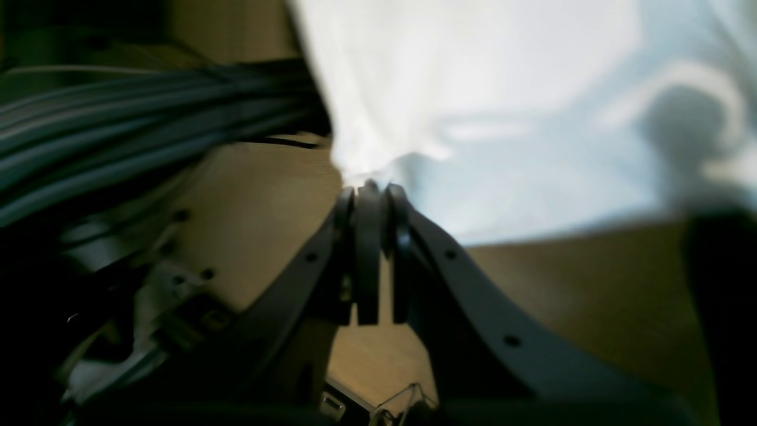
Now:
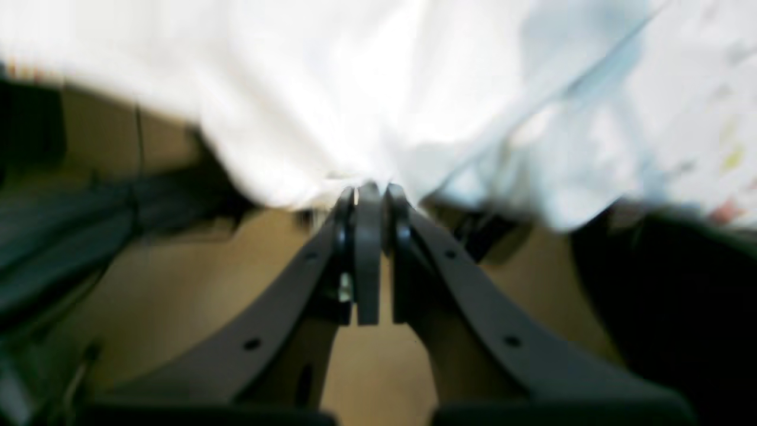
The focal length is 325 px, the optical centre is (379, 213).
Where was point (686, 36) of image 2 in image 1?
out of view
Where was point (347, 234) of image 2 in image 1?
on the gripper
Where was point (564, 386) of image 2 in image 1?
on the gripper
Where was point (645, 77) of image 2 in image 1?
out of view
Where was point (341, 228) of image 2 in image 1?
on the gripper
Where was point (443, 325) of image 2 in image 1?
on the gripper
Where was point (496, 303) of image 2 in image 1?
on the gripper
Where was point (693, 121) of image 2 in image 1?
out of view
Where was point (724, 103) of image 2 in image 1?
out of view
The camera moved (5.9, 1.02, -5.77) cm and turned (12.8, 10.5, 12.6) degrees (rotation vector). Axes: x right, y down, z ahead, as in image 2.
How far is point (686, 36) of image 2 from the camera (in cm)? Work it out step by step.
In image 1: out of view, so can't triangulate
Depth by eye ≈ 14.2 cm
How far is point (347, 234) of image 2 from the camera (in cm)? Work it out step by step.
In image 1: it moves with the camera, so can't triangulate
Depth by eye ≈ 9.7 cm
